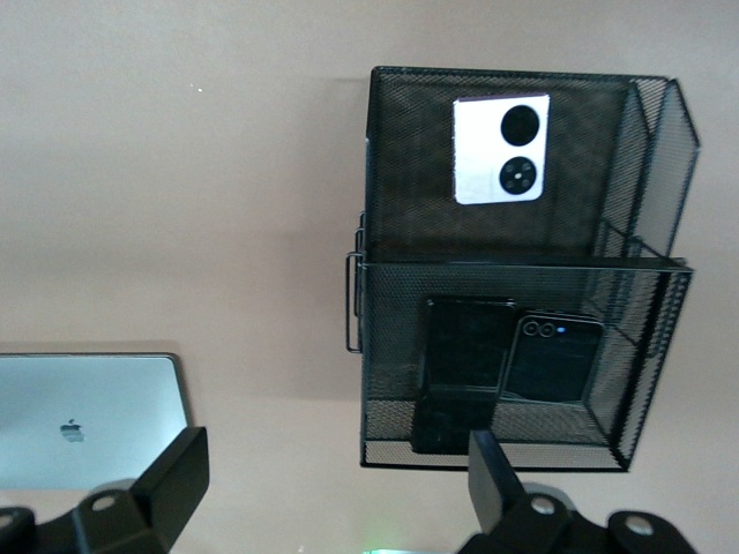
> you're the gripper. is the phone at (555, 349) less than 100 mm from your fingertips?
No.
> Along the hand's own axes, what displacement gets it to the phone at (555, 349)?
Right: 164 mm; down: 22 mm; forward: 201 mm.
